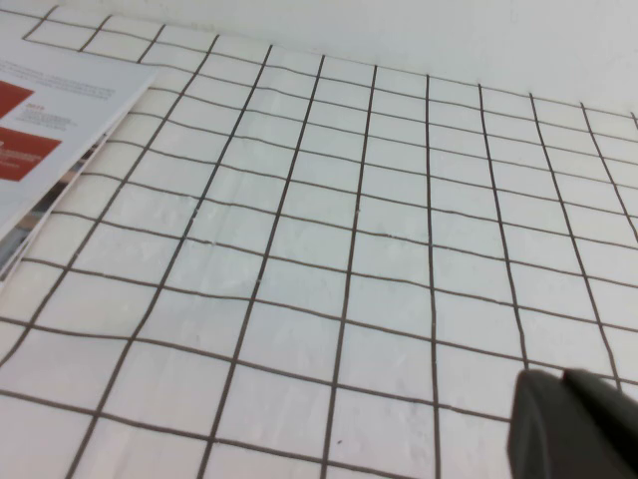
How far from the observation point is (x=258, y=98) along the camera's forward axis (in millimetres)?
481

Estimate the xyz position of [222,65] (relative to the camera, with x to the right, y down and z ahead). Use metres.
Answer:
(-0.080, -0.157, 0.511)

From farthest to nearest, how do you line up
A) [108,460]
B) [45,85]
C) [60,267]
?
1. [45,85]
2. [60,267]
3. [108,460]

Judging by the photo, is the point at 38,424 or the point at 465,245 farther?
the point at 465,245

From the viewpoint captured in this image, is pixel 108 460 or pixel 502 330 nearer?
pixel 108 460

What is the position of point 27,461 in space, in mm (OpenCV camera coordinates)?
(-113, 82, 238)

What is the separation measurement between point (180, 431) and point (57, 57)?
33.1 centimetres

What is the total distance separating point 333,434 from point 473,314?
0.12 m

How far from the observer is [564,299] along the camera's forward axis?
360 mm

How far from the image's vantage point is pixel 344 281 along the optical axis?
13.38 inches

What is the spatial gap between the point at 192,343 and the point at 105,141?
0.18m

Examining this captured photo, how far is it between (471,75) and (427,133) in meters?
0.11

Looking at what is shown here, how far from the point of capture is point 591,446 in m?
0.09

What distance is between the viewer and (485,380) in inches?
11.99

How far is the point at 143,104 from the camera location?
44.6 cm

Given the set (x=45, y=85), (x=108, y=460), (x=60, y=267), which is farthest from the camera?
(x=45, y=85)

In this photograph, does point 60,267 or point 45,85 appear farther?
point 45,85

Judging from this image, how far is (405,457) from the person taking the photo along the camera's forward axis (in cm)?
26.5

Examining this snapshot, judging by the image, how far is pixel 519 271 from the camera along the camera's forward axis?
372 mm

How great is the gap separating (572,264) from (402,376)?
159 millimetres

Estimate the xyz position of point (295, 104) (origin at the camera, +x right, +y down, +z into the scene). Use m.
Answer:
(-0.018, -0.118, 0.484)

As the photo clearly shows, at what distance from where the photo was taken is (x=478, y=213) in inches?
16.22

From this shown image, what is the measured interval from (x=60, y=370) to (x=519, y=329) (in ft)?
0.77
